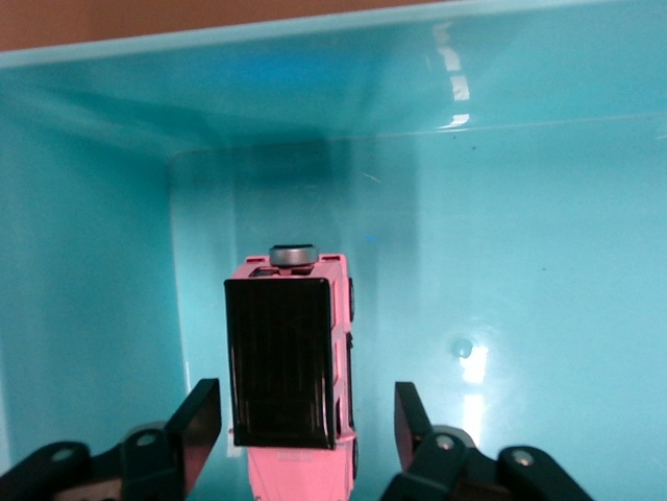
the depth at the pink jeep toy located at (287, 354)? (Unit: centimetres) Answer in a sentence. Relative to the camera, the pink jeep toy located at (287, 354) sits at a depth of 15.0 cm.
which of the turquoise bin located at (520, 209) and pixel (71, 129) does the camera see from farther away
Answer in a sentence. In terms of distance to the camera, between the turquoise bin located at (520, 209) and pixel (71, 129) the larger belongs to the turquoise bin located at (520, 209).
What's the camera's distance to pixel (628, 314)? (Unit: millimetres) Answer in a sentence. The estimated depth of pixel (628, 314) from the camera is 193 mm.
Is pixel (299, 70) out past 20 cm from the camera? no
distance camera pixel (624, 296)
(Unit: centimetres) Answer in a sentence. The estimated depth of pixel (624, 296) from the camera is 19.3 cm.
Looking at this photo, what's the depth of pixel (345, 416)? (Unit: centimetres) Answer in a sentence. The camera sees pixel (345, 416) at a depth of 17.0 cm.
